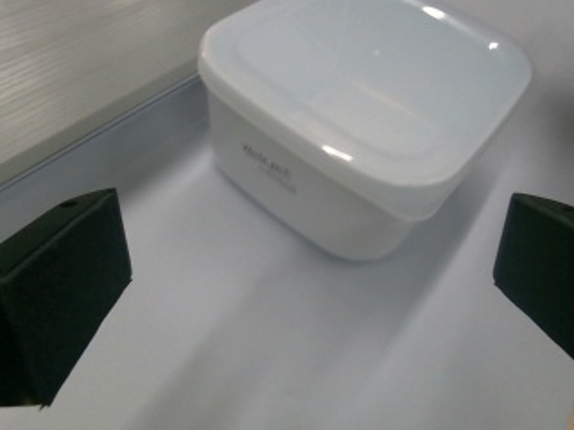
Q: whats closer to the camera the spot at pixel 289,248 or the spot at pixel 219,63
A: spot at pixel 219,63
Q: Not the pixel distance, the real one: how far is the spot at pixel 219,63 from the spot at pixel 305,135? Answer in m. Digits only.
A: 0.043
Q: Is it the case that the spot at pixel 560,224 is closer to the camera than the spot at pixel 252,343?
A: yes
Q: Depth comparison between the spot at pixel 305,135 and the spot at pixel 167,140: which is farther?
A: spot at pixel 167,140
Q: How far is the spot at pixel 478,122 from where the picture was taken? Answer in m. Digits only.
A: 0.142
